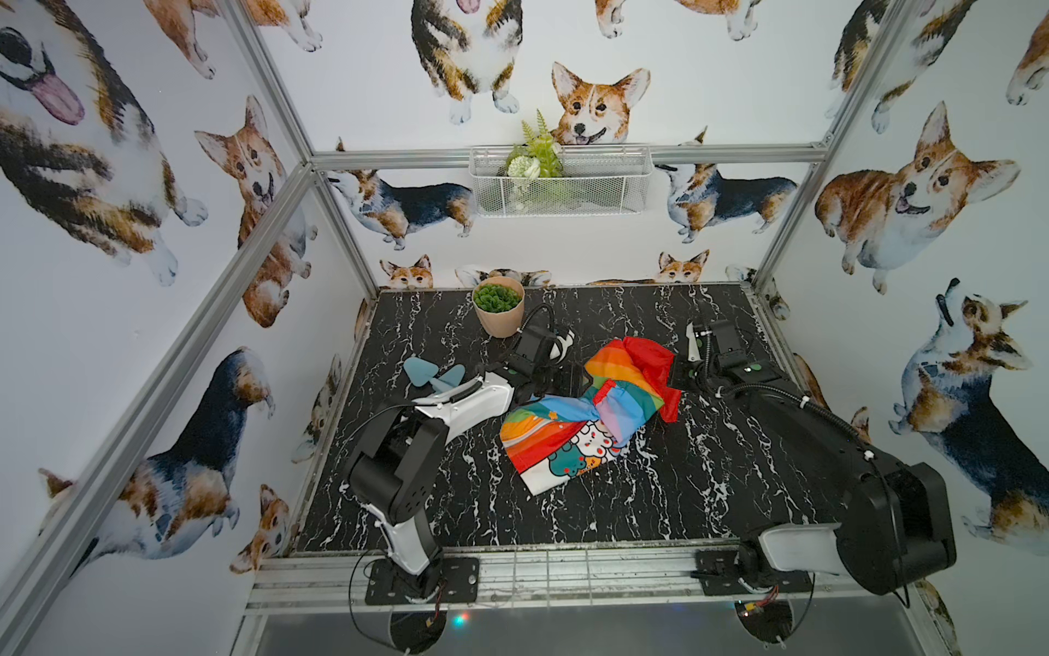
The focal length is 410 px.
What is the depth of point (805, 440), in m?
0.518
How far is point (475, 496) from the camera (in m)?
0.854
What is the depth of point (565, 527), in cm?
81.5
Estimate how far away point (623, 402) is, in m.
0.933
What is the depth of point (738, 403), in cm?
61.7
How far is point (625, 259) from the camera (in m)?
1.227
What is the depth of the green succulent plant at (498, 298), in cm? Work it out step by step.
True span ≈ 12.3 cm
Endpoints: (474, 298), (521, 298)
Span in the image = 521 − 474 = 47 px
Depth = focal length × true span ÷ span in the image = 410 × 12.3 ÷ 47 = 107.3 cm
